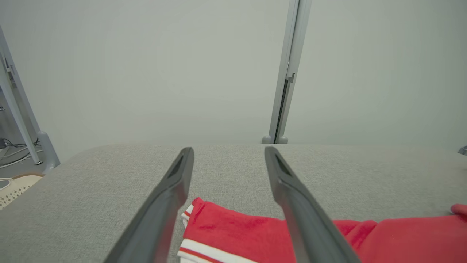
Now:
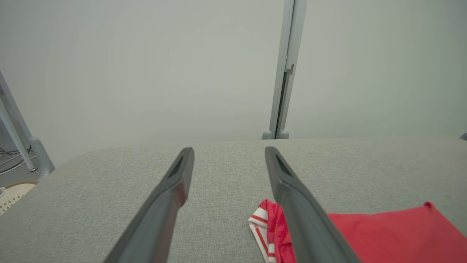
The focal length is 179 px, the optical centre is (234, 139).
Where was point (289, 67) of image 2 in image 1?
[290, 75]
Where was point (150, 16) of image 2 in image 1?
[160, 22]
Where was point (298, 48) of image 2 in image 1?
[300, 57]
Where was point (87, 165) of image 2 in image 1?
[93, 159]
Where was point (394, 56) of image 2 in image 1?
[392, 69]
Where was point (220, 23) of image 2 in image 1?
[225, 31]
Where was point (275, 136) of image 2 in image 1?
[274, 141]
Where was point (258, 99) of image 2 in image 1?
[259, 104]
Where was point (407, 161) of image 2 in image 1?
[397, 169]
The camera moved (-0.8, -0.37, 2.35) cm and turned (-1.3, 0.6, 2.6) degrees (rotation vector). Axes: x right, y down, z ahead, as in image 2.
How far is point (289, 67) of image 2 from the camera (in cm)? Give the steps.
Match in image 1: (290, 75)
Lens distortion: small
Without the rotation = (290, 75) rotated by (1.3, -0.6, -2.6) degrees = (285, 68)
Shift in x = 285 - 289 = -4 px, too small to triangulate
Depth ≈ 66.9 cm
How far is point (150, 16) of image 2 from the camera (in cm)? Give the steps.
Match in image 1: (160, 22)
Lens distortion: small
Without the rotation = (160, 22) rotated by (1.3, -0.6, -2.6) degrees = (151, 19)
Shift in y = 19 - 16 = 3 px, too small to triangulate
Depth ≈ 55.6 cm
